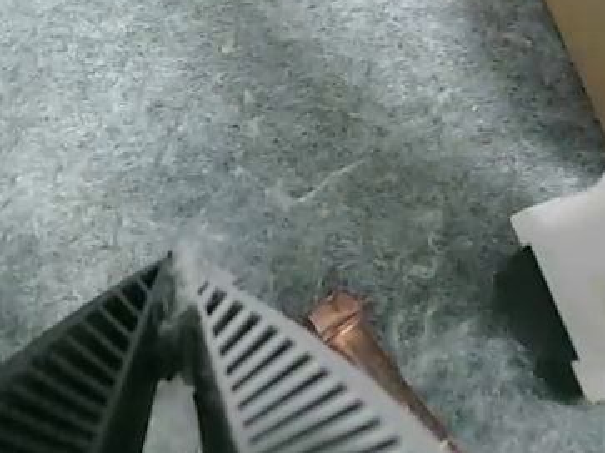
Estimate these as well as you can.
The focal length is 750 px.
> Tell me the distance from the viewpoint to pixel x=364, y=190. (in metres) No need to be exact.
0.23
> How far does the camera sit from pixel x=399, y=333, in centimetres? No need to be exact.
22
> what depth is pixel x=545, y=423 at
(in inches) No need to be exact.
8
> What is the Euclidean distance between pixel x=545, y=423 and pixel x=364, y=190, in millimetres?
79
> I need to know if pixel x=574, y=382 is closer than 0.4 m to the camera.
yes
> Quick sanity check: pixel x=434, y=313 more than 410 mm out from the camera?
no
